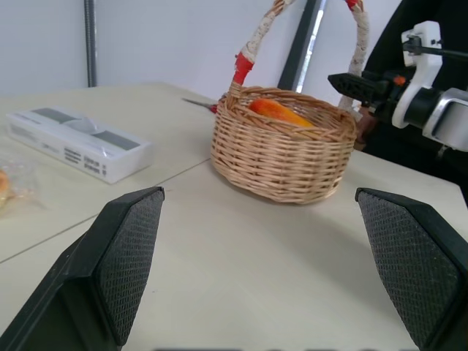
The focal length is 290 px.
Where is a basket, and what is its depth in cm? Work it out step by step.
Pixel: (287, 162)
Edges: (232, 80), (356, 129)
Span in the image = √((356 − 232)² + (129 − 80)²) = 133 px
True span ≈ 16.7 cm
Depth = focal length × true span / span in the image = 290 × 16.7 / 133 = 36.4 cm
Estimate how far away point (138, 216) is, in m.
0.08
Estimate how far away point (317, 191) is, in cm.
37.0
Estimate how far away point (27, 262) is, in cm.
23.1
